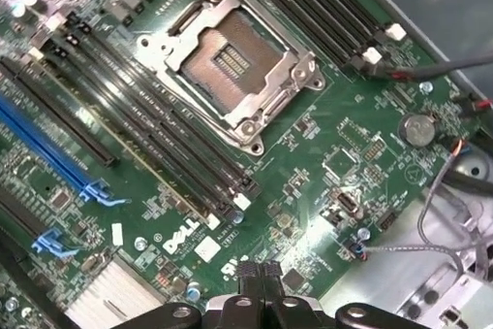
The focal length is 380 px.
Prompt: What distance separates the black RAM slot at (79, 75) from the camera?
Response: Maybe 23.1 cm.

